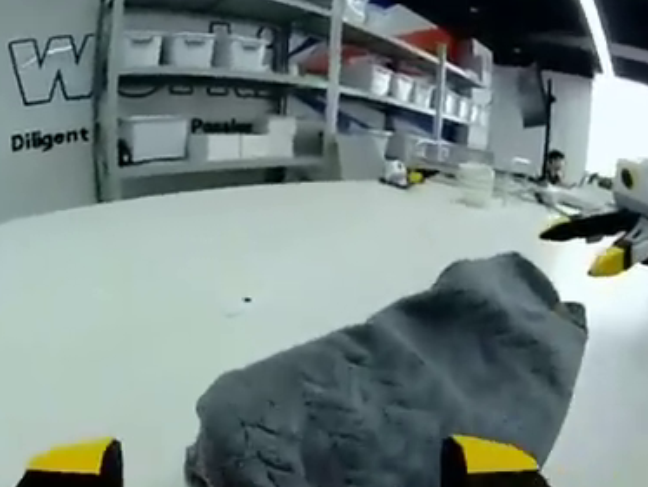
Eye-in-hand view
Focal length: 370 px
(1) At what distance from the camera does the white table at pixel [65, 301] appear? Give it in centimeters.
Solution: I'd say 31.8 cm.
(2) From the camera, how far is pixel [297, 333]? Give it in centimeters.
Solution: Approximately 31.6 cm.
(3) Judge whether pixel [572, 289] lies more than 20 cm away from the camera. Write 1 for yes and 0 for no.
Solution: 1
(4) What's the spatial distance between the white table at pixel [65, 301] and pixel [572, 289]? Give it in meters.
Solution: ~0.702 m
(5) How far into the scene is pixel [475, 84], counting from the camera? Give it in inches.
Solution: It's roughly 165.3 in from the lens.
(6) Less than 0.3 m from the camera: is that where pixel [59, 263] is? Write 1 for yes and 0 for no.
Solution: 0
